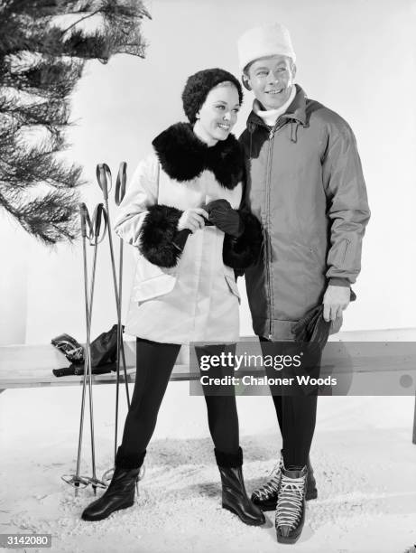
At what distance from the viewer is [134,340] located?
381 cm

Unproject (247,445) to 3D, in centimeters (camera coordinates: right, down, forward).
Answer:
(18, 77, 329)

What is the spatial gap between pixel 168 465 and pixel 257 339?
70cm

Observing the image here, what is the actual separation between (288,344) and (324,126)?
0.71m

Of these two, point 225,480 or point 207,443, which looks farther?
point 207,443

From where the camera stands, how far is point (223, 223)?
2281mm

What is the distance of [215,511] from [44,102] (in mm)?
1498

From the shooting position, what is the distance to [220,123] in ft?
7.54

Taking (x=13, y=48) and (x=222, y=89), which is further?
(x=222, y=89)

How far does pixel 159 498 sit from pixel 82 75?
1538 mm

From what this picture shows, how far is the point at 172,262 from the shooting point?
2299 millimetres

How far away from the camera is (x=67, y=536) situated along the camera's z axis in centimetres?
236

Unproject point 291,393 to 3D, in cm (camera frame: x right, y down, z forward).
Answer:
(28, 38, 238)

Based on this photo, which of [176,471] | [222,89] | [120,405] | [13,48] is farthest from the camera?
[120,405]

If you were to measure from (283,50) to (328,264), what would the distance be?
0.70 meters

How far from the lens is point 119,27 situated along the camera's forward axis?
6.60ft

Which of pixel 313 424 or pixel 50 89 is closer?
pixel 50 89

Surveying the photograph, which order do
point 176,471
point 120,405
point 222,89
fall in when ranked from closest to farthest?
point 222,89, point 176,471, point 120,405

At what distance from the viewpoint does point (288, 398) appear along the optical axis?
238 cm

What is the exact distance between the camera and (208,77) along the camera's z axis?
2.28 m

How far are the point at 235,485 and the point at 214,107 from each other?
4.18 feet

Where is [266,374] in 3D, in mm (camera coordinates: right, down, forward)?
(203, 338, 2498)

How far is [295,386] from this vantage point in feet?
7.83
